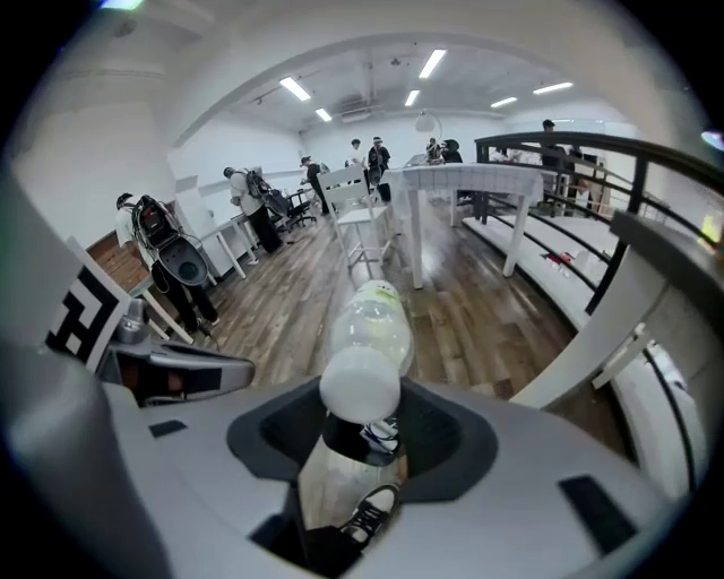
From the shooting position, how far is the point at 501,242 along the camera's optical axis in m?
1.25

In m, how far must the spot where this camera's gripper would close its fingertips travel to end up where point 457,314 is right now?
0.97

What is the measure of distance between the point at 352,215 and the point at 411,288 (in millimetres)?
875

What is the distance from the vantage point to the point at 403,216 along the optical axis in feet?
2.69

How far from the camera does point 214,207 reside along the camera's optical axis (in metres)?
2.12

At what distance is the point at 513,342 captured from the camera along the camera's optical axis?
26.73 inches

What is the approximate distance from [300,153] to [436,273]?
250.45 inches

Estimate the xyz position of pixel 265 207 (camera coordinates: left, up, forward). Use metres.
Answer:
(1.537, 1.348, 2.315)

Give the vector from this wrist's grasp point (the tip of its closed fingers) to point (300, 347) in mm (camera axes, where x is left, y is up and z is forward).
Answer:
(373, -277, 870)

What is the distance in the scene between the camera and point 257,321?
126.7 cm

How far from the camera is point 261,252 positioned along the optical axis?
2.79m

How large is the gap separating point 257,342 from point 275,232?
2.14m

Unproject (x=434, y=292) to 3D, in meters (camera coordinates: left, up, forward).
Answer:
(-0.478, 0.005, 1.091)

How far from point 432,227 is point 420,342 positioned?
1.65 metres

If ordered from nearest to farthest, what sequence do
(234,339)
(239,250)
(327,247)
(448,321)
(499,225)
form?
1. (448,321)
2. (234,339)
3. (499,225)
4. (327,247)
5. (239,250)

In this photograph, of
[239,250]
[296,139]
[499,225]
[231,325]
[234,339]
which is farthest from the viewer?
[296,139]

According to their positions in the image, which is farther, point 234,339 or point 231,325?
point 231,325

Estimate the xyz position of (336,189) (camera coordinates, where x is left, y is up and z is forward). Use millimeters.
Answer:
(197, 771, 1150)

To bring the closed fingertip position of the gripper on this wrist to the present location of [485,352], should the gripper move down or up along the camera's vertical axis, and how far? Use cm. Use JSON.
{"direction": "down", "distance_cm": 22.9}

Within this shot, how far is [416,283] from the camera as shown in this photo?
112.6 centimetres

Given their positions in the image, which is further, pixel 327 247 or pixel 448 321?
pixel 327 247

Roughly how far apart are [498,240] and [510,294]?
691mm

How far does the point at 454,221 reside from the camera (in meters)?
1.85

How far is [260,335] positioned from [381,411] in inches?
52.20

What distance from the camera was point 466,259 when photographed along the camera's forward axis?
1.30 metres

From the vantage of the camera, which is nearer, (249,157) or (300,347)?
(300,347)

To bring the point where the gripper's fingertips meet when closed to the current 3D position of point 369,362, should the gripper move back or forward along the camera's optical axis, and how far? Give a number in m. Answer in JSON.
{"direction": "back", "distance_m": 0.026}
